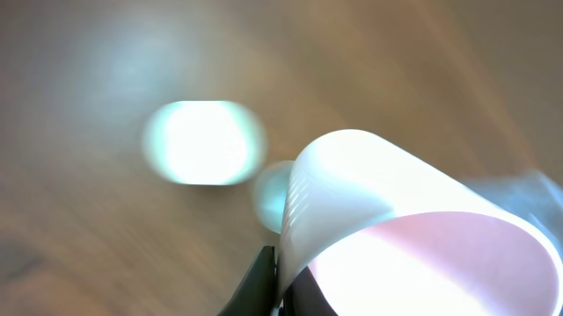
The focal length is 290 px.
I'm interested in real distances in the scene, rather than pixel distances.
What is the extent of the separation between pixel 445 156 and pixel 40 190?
526mm

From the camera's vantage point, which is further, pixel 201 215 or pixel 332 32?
pixel 332 32

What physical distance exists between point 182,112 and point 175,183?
82 mm

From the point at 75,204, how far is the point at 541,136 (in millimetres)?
700

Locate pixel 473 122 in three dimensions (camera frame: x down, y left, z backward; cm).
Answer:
(-5.9, -30.9, -45.8)

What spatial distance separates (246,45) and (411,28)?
0.811ft

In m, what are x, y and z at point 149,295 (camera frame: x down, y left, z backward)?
(0.156, 0.152, -0.322)

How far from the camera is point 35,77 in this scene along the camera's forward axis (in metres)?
0.281

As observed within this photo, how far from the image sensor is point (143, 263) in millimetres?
319

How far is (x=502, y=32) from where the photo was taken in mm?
421

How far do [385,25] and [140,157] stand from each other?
1.200ft

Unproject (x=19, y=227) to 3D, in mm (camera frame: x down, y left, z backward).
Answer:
(69, 263, -283)

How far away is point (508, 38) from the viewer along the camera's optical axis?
422 millimetres

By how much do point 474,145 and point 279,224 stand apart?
34.7 cm

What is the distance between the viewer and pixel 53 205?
0.953 feet

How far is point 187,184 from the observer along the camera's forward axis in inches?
12.97

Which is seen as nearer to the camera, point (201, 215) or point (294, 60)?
point (201, 215)

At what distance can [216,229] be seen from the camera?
13.46 inches

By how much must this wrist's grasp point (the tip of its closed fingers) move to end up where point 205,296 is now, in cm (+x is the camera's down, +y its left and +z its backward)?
(13.2, 9.2, -24.6)

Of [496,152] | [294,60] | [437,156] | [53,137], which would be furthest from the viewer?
[496,152]

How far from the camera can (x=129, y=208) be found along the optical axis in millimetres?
312

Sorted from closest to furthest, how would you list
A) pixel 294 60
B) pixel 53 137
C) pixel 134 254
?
pixel 53 137
pixel 134 254
pixel 294 60

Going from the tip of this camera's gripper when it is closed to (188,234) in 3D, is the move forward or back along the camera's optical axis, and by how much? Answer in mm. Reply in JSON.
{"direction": "forward", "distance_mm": 237}

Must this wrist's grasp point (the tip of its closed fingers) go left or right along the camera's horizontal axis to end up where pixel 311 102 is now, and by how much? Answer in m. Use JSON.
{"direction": "right", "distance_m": 0.039}

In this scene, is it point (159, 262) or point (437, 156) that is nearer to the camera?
point (159, 262)

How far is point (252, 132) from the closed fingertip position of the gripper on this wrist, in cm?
26.6

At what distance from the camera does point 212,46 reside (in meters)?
0.331
